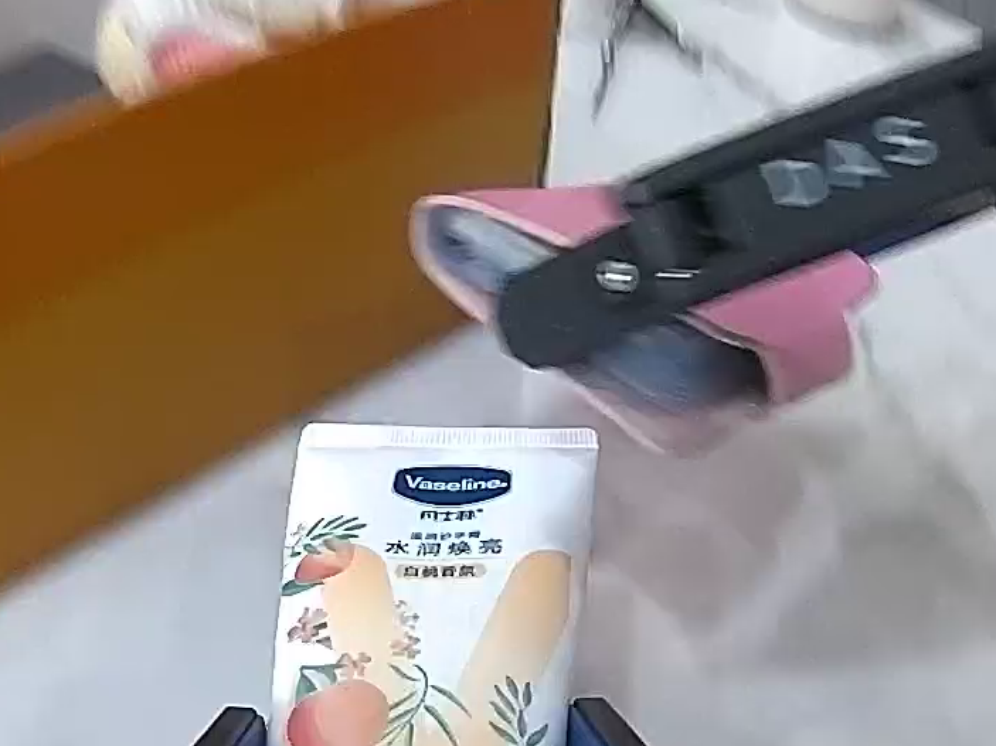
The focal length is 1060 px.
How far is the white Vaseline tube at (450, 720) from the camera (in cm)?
13.5
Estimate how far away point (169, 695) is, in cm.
22.0
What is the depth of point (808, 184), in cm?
12.7
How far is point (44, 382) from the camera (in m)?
0.208
